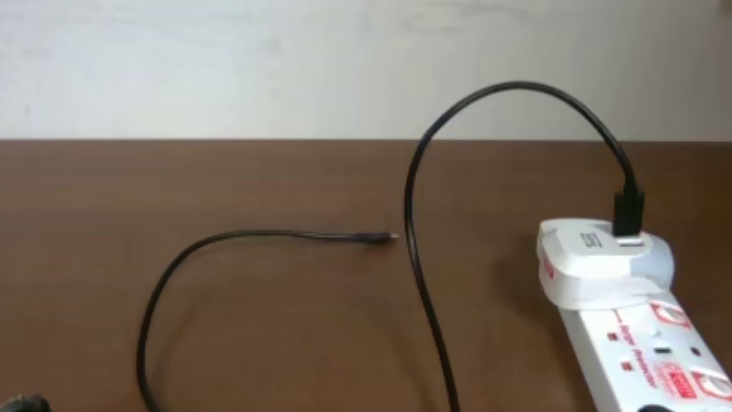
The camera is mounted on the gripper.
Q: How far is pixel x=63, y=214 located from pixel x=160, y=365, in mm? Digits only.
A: 221
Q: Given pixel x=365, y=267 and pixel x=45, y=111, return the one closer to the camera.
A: pixel x=365, y=267
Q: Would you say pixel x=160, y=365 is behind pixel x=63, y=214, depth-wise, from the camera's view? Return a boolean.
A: false
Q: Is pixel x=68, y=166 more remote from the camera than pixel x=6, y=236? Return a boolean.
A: true
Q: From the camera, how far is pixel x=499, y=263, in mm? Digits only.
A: 438
